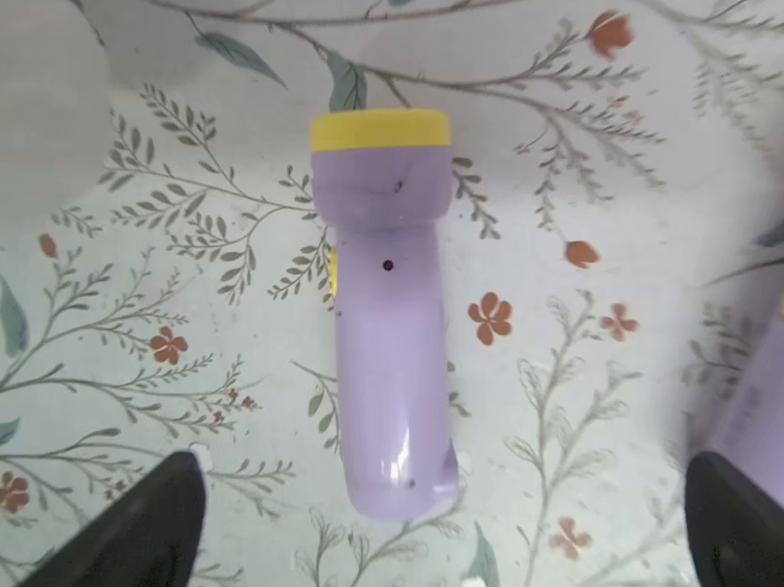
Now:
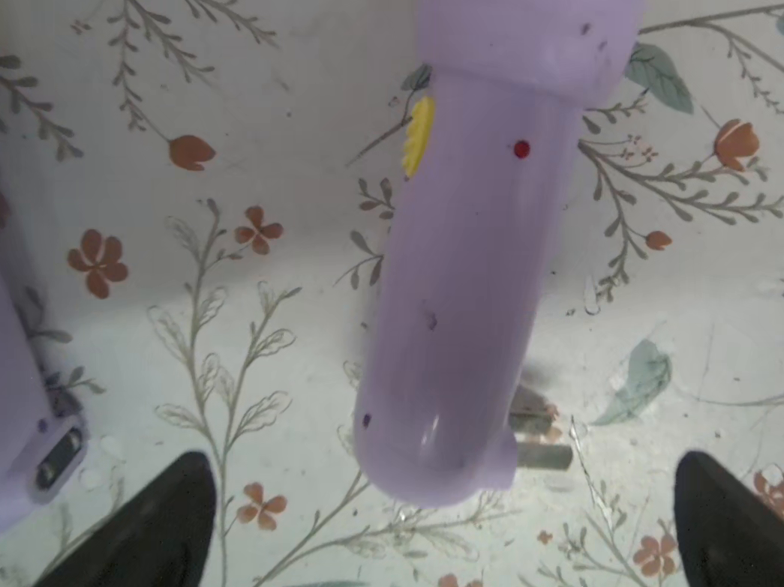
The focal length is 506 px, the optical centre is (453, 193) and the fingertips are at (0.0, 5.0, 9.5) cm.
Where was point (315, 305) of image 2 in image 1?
[649, 389]
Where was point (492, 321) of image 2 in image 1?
out of view
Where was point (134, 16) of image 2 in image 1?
[563, 150]
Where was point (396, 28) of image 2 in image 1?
[760, 200]
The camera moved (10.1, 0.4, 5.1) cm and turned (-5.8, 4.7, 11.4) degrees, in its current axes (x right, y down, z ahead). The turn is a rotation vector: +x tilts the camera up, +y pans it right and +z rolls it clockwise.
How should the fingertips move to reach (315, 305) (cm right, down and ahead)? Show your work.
Match in image 1: (649, 389)
Lens distortion: small
Corrected for the turn = (649, 389) rotated by (5.8, -4.7, -11.4) degrees = (626, 292)
Shift in x = 626 − 315 = 311 px
Pixels from centre = 626 − 453 = 173 px
Depth = (focal length × move right − pixels from centre × move ahead) / shift = (506 × 10.1 − 173 × 5.1) / 311 = (5110.6 − 882.3) / 311 = 4228.3 / 311 = 13.6 cm
Right of the camera ≈ -3.7 cm
Down from the camera ≈ 2.8 cm
From the fingertips = (right, down, depth) − fingertips = (-3.7, 2.8, 13.6) − (0.0, 5.0, 9.5) = (-3.7, -2.2, 4.1) cm
Would the fingertips close on that exact spot? no
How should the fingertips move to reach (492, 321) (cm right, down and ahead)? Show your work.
Match in image 1: out of view, so can't triangulate
Depth ≈ 10.3 cm
Right of the camera ≈ 0.8 cm
Down from the camera ≈ 2.4 cm
From the fingertips = (right, down, depth) − fingertips = (0.8, 2.4, 10.3) − (0.0, 5.0, 9.5) = (0.8, -2.6, 0.8) cm
Would the fingertips close on that exact spot? no
